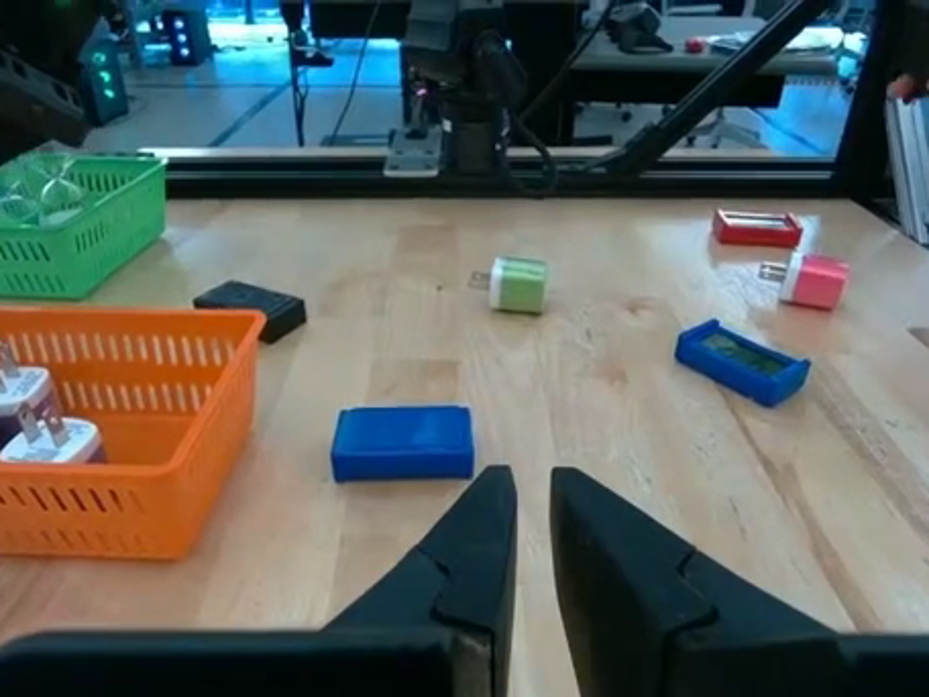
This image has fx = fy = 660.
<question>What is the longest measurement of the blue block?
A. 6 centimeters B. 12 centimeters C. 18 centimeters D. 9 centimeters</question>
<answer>A</answer>
